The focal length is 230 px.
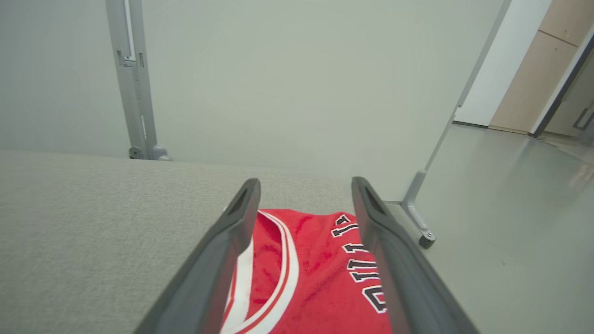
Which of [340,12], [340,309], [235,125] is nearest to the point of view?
[340,309]

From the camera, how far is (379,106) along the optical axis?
2.455 feet

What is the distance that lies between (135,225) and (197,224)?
0.069 meters

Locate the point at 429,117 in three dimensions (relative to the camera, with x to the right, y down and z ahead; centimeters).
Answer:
(46.4, -17.1, 79.5)

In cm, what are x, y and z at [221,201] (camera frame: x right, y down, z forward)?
(-10.8, 5.0, 33.0)

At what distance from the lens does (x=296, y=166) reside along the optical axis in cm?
80.3

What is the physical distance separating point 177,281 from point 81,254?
0.814ft

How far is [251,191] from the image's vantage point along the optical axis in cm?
9.8

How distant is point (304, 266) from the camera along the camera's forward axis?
0.760 feet

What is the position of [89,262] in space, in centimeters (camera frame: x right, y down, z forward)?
(-20.1, 9.4, 21.5)

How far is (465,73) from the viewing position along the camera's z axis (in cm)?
73.4

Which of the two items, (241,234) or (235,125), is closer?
(241,234)

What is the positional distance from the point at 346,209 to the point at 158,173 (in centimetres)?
31.1

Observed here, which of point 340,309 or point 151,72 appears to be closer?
point 340,309

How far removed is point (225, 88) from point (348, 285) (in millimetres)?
603

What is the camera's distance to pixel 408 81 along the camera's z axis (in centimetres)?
72.0

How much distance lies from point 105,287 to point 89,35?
638mm

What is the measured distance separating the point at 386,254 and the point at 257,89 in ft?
2.179

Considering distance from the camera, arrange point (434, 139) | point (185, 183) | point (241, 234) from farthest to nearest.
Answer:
point (434, 139) → point (185, 183) → point (241, 234)

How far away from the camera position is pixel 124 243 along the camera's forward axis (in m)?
0.240

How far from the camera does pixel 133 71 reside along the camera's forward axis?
0.593 metres

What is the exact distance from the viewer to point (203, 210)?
1.002 feet

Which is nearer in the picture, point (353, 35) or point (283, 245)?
point (283, 245)
